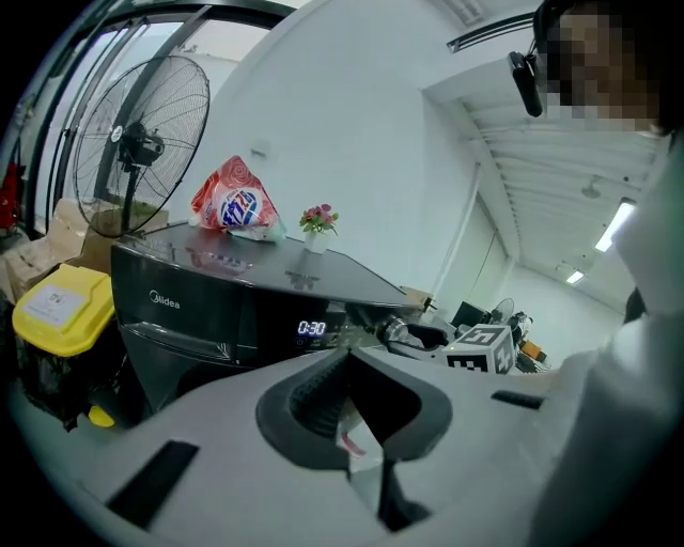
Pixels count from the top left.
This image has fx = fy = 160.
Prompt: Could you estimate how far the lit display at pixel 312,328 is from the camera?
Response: About 0.224 metres

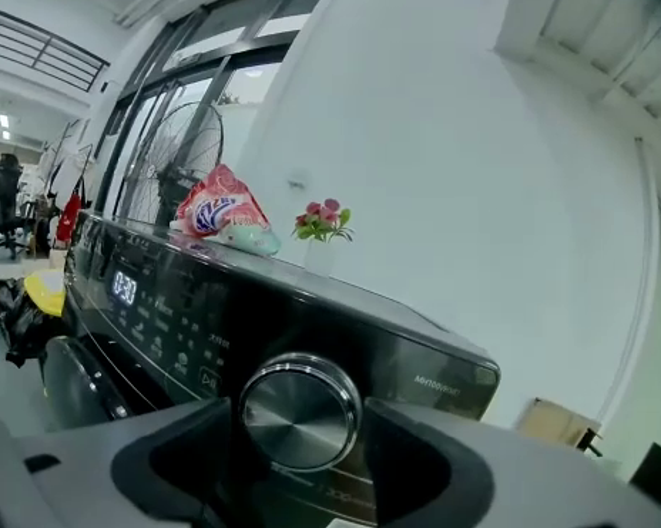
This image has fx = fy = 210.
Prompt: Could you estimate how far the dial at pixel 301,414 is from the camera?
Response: About 0.088 metres

